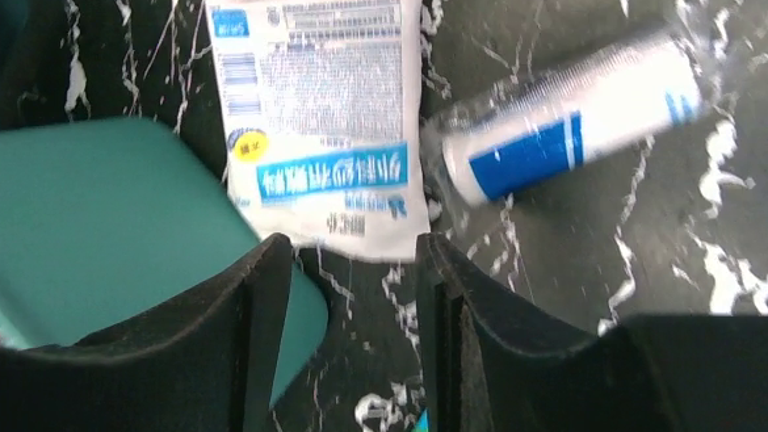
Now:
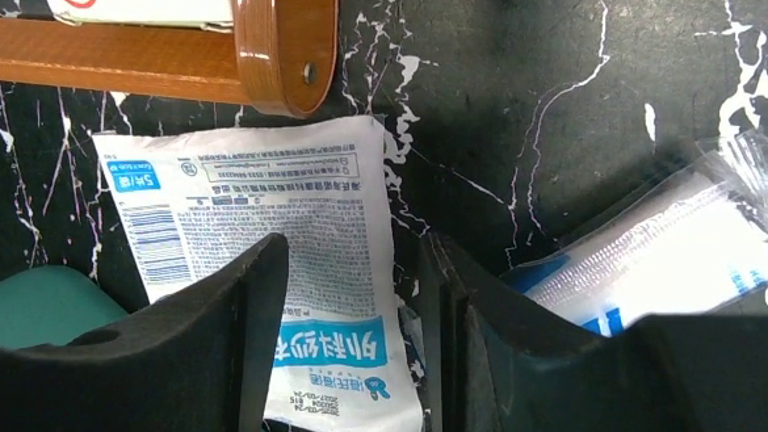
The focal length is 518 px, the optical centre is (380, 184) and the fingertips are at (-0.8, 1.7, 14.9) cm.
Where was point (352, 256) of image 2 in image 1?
[389, 89]
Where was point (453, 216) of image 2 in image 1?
[469, 75]
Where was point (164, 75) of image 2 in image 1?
out of view
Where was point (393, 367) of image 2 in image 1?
[411, 186]
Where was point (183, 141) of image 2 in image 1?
out of view
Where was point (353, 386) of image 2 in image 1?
[378, 206]
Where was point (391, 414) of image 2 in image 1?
[406, 232]
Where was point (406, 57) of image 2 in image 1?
out of view
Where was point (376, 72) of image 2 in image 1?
out of view
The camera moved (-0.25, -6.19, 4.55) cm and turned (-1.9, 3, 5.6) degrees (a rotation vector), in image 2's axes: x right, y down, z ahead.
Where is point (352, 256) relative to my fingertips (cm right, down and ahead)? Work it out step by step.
Same point in image 1: (389, 89)
Lens distortion: small
Corrected for the turn = (389, 89) rotated by (1.9, -3, -5.6) degrees = (352, 72)
Disparity in y = 72 − 256 = -184 px
Pixels from centre = 72 − 184 = -112 px
Depth = (focal length × move down − pixels from centre × move ahead) / disparity = (518 × (-6.19) − (-112) × 4.55) / (-184) = (-3206.42 − (-509.6)) / (-184) = -2696.82 / (-184) = 14.7 cm
Right of the camera = (x − centre x) × depth / focal length = (352 − 380) × 14.7 / 518 = -0.8 cm
Down from the camera = (y − centre y) × depth / focal length = (256 − 184) × 14.7 / 518 = 2.0 cm
From the fingertips = (right, down, depth) − fingertips = (-0.8, 2.0, 14.7) − (-0.8, 1.7, 14.9) = (0.0, 0.3, -0.2) cm
Between the fingers? yes
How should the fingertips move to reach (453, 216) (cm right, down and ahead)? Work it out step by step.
Same point in image 1: (469, 75)
Lens distortion: small
Corrected for the turn = (469, 75) rotated by (1.9, -3, -5.6) degrees = (430, 51)
Disparity in y = 51 − 216 = -165 px
Pixels from centre = 51 − 184 = -133 px
Depth = (focal length × move down − pixels from centre × move ahead) / disparity = (518 × (-6.19) − (-133) × 4.55) / (-165) = (-3206.42 − (-605.15)) / (-165) = -2601.27 / (-165) = 15.8 cm
Right of the camera = (x − centre x) × depth / focal length = (453 − 380) × 15.8 / 518 = 2.2 cm
Down from the camera = (y − centre y) × depth / focal length = (216 − 184) × 15.8 / 518 = 1.0 cm
From the fingertips = (right, down, depth) − fingertips = (2.2, 1.0, 15.8) − (-0.8, 1.7, 14.9) = (3.0, -0.7, 0.9) cm
Between the fingers? maybe
